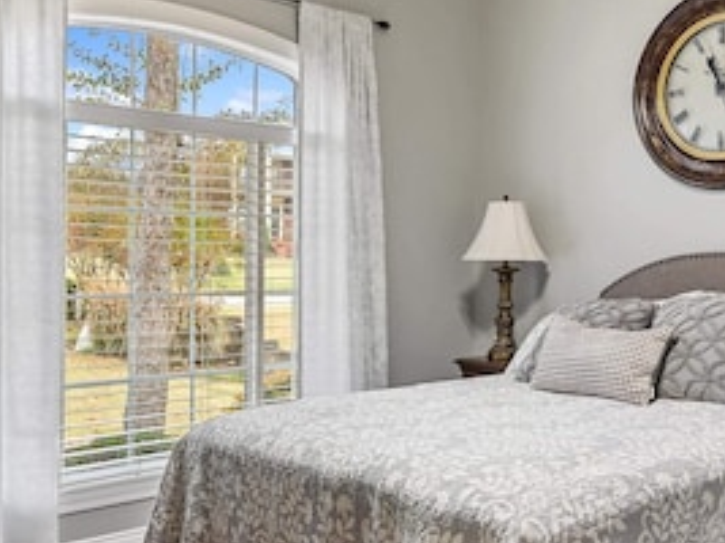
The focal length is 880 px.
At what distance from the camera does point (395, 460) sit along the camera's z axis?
2.19 meters

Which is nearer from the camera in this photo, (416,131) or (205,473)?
(205,473)

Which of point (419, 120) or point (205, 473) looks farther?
point (419, 120)

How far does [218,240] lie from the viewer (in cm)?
413

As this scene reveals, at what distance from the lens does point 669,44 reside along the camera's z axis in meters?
3.93

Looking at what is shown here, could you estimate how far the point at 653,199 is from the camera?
13.3ft

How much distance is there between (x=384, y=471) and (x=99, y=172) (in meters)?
2.20

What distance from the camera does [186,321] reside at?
403cm

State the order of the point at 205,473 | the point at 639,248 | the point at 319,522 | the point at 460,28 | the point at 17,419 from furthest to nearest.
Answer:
the point at 460,28, the point at 639,248, the point at 17,419, the point at 205,473, the point at 319,522

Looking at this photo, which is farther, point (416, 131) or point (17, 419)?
point (416, 131)

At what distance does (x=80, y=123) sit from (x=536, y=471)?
102 inches

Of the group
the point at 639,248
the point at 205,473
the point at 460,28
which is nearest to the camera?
the point at 205,473

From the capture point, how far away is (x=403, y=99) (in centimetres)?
464

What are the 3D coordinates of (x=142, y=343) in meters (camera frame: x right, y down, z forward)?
(-0.92, 0.31, 3.93)

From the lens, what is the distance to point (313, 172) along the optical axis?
13.8ft

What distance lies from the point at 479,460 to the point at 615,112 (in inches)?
104

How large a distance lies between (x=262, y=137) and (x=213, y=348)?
39.6 inches

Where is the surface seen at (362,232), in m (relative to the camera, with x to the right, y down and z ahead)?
(0.02, -0.19, 4.34)

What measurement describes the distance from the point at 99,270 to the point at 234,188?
2.34 feet

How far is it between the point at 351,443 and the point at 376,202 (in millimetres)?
2164

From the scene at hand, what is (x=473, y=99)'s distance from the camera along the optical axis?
4936 millimetres

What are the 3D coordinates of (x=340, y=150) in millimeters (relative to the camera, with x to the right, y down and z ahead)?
(-86, -573, 4284)

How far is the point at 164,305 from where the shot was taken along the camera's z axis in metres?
3.98
